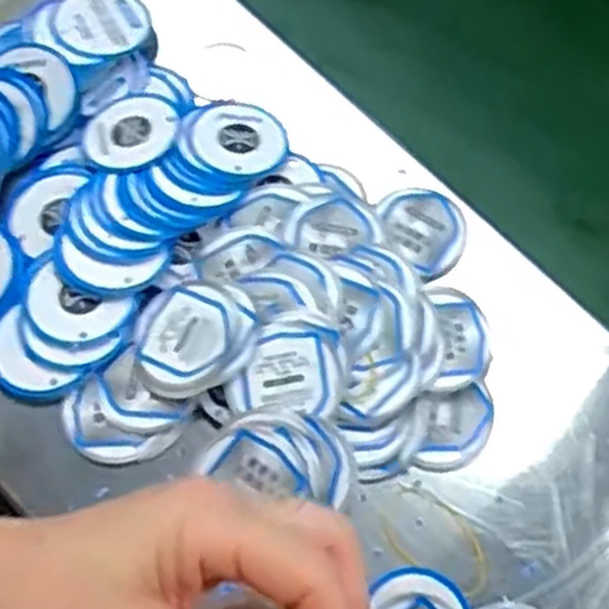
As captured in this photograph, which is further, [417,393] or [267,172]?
[267,172]

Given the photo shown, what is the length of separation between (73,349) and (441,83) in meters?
0.240

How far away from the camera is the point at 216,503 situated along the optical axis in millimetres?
274

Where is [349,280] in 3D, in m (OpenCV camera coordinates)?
(0.021, -0.011, 0.416)

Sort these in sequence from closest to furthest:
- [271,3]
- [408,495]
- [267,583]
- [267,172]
[267,583] → [408,495] → [267,172] → [271,3]

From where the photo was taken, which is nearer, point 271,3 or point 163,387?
point 163,387

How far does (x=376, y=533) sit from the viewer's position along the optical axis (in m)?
0.387

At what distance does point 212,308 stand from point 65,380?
0.069 meters

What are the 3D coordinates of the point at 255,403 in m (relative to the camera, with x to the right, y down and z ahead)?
(-0.020, 0.041, 0.397)

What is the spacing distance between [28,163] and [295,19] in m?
0.172

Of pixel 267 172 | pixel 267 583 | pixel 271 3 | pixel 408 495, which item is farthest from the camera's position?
pixel 271 3

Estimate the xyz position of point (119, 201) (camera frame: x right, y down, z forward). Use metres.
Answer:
(-0.083, -0.048, 0.433)

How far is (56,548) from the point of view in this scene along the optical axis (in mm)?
274

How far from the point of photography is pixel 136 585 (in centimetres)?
26.6

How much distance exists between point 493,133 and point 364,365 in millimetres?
169

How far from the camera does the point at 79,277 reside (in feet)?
1.403

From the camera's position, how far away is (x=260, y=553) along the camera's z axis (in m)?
0.270

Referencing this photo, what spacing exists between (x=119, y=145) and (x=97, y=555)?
234 mm

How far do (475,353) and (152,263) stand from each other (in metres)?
0.152

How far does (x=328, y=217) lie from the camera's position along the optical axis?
0.431 m

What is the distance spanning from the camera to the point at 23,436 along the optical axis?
417 mm

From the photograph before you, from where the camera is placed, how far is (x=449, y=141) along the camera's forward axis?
49.0 centimetres
